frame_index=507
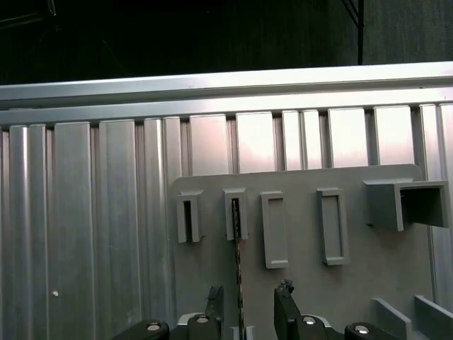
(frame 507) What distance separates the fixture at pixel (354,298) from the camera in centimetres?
approximately 22.8 cm
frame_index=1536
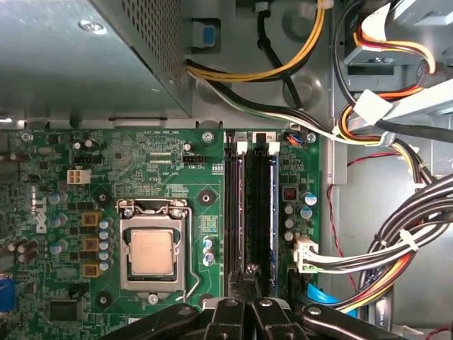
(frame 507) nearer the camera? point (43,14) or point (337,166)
point (337,166)
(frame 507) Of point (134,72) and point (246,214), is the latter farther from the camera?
no
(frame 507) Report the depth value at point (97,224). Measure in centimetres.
approximately 23.8 cm
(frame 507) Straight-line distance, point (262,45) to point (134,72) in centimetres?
approximately 50.9 cm
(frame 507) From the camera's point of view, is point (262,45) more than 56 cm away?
yes
